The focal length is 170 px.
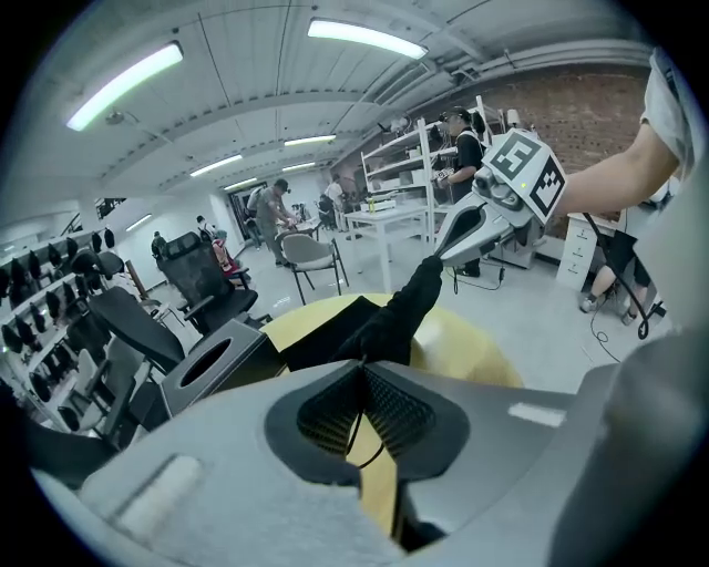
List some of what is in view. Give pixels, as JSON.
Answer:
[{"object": "thin black cord", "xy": [358, 423]}]

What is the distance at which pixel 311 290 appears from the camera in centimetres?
206.2

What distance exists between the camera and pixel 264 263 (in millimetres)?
3697

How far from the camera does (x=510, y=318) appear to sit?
1.117m

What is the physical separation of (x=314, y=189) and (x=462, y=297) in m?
5.487

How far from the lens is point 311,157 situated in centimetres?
468.9

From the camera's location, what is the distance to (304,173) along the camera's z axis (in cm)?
489.0

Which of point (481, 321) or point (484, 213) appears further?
point (481, 321)

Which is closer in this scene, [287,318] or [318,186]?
[287,318]

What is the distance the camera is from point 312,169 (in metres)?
4.939

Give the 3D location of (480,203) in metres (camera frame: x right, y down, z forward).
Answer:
(0.165, -0.100, 0.184)

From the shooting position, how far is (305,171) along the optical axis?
15.995 ft

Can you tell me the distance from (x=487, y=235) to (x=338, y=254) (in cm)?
161.0

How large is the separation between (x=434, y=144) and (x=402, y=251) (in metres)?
1.890

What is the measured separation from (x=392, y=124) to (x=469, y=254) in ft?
11.508

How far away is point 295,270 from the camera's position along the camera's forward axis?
5.523 ft

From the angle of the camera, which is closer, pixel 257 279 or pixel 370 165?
pixel 257 279

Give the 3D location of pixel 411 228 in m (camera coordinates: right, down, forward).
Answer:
(0.553, -0.502, 1.628)
